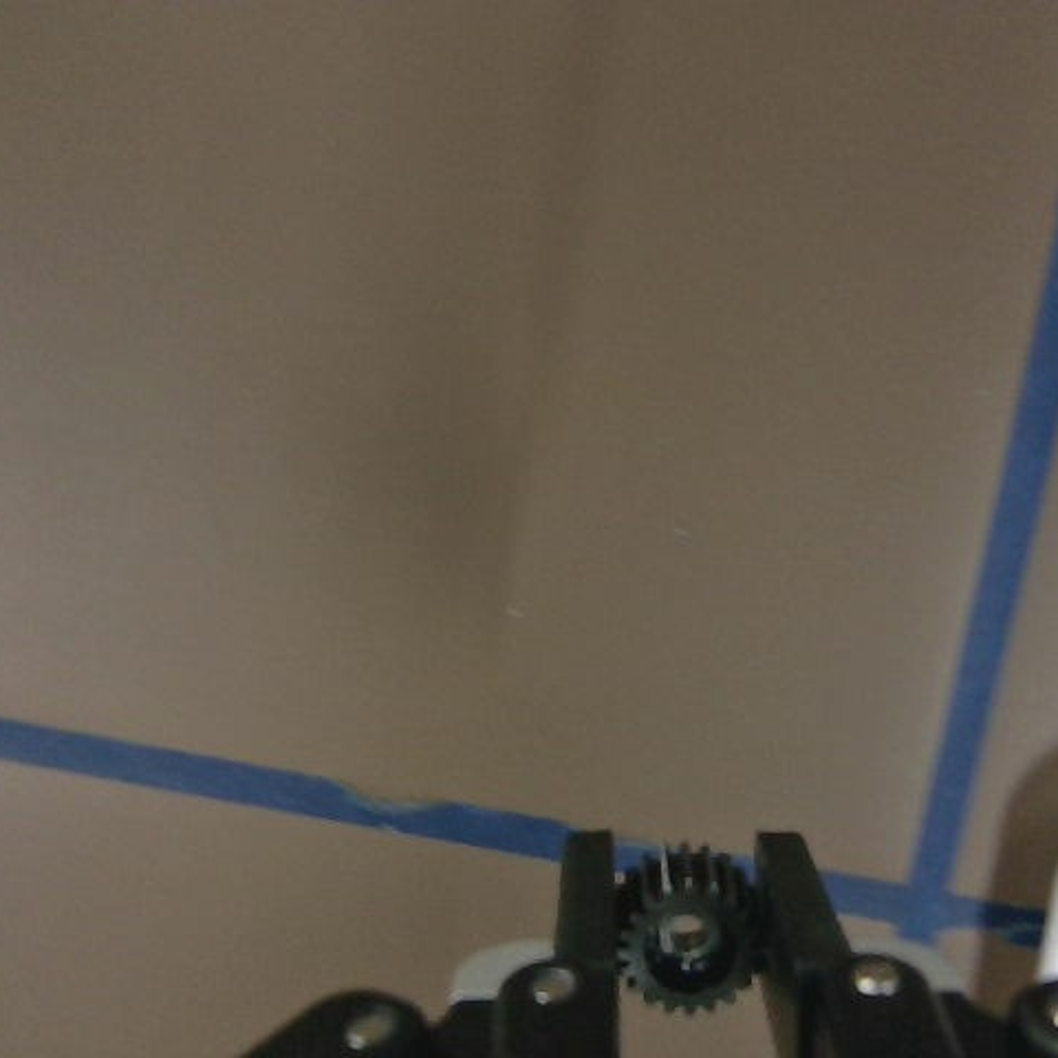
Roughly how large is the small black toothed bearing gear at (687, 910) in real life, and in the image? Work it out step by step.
Actual span ≈ 2.1 cm
Edges: (687, 847), (687, 1012)
Span in pixels = 1012 - 847 = 165 px
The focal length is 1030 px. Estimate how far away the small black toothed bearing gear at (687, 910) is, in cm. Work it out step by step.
Depth = focal length · actual span / span in pixels = 1030 · 2.1 / 165 = 13.1 cm
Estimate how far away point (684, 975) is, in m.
0.129
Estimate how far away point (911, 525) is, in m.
0.222
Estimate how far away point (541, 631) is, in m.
0.227
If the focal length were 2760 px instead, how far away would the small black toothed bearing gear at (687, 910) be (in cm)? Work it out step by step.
Depth = focal length · actual span / span in pixels = 2760 · 2.1 / 165 = 35.1 cm
